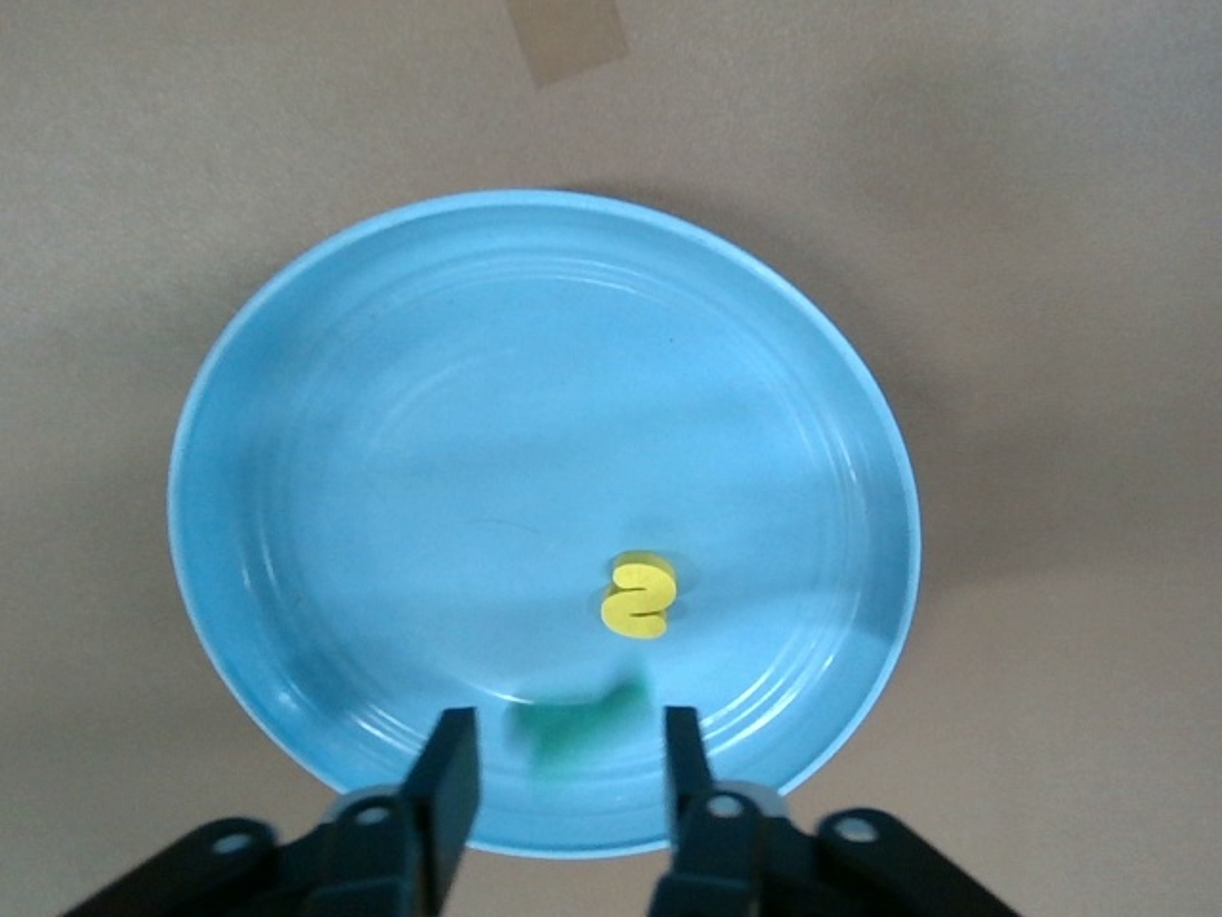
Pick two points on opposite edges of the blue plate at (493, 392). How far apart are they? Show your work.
Physical size ≈ 19.2 cm
Opposite edges: (198, 379), (894, 660)
Size in the image = √((894 − 198)² + (660 − 379)²) = 751 px
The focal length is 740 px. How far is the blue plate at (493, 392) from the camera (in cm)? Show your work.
Distance from the camera = focal length × physical size / size in the image = 740 × 19.2 / 751 = 18.9 cm
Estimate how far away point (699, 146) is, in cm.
17.9
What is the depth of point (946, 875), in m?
0.097
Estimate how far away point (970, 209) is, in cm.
18.2
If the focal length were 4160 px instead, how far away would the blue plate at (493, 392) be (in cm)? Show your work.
Distance from the camera = focal length × physical size / size in the image = 4160 × 19.2 / 751 = 106.4 cm
